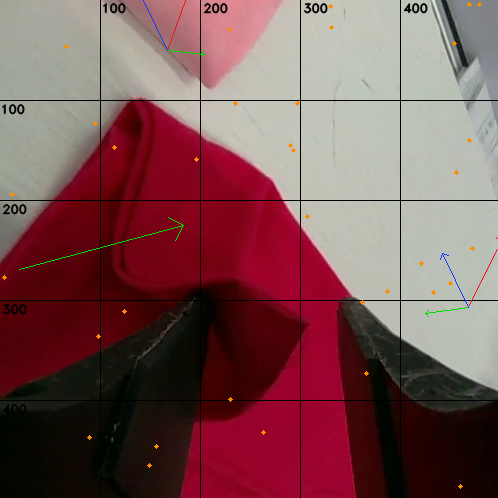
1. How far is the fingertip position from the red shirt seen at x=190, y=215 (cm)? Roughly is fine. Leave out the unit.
5
